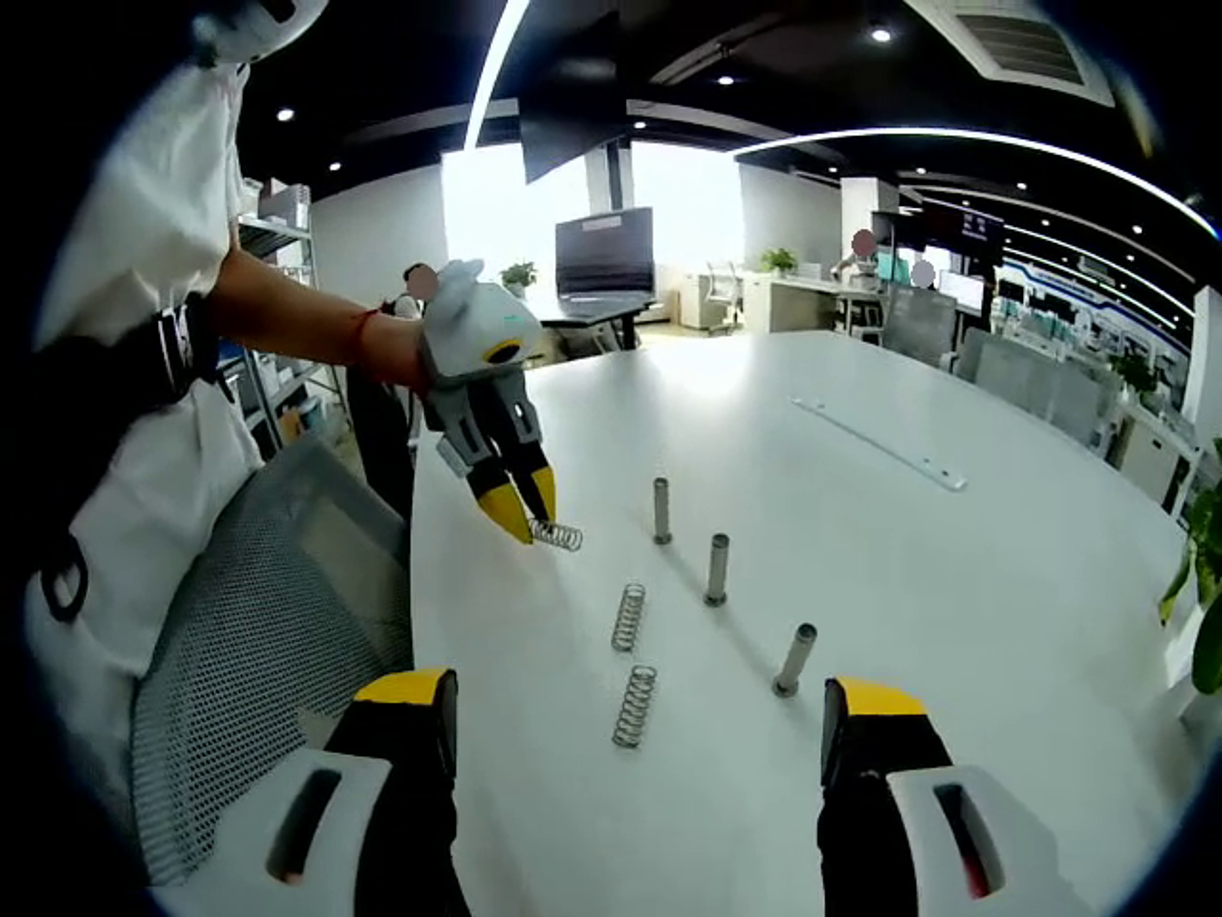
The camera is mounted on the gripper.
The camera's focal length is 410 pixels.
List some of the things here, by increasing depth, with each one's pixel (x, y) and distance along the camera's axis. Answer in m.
- metal cylindrical pin: [785, 684]; 0.215 m
- metal cylindrical pin: [715, 595]; 0.283 m
- metal cylindrical pin: [663, 532]; 0.345 m
- metal strip: [951, 480]; 0.395 m
- black monitor: [610, 251]; 0.920 m
- gray mesh chair: [919, 323]; 1.863 m
- green potted plant: [520, 276]; 2.845 m
- green potted plant: [774, 260]; 3.751 m
- gray mesh chair: [724, 289]; 3.966 m

